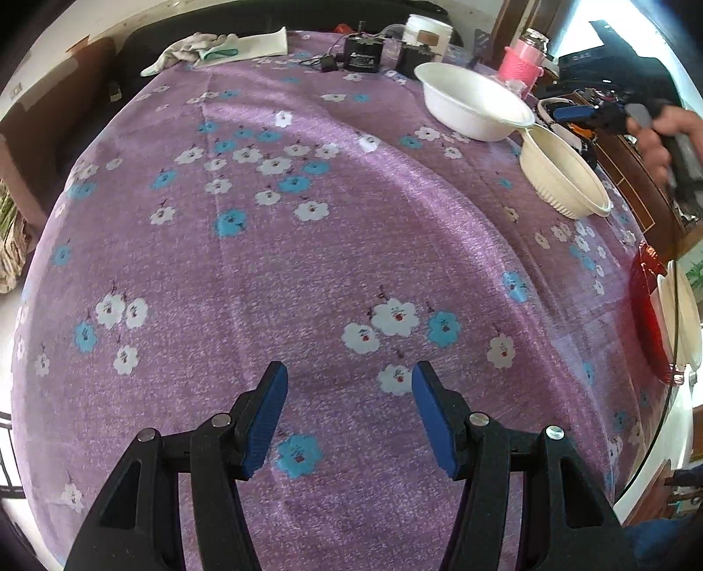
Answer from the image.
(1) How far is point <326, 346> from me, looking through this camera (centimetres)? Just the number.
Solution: 13.7
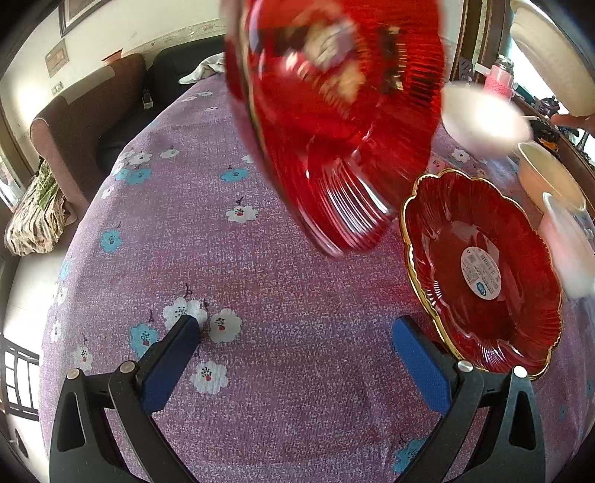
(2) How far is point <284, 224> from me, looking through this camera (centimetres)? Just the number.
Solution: 14.8
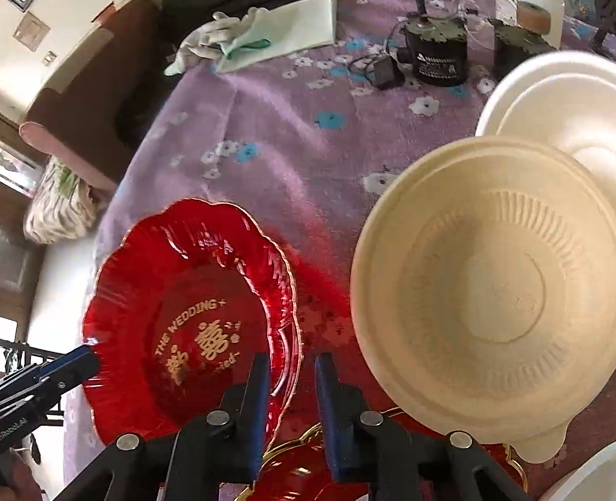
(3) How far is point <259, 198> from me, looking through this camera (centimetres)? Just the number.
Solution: 23.3
